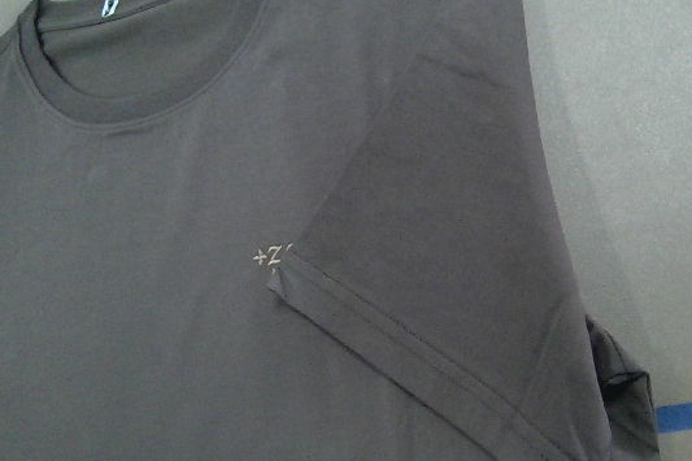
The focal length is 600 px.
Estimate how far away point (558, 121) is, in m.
0.272
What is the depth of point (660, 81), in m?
0.261
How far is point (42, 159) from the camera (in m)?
0.373
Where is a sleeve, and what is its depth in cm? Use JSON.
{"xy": [431, 262], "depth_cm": 27.5}
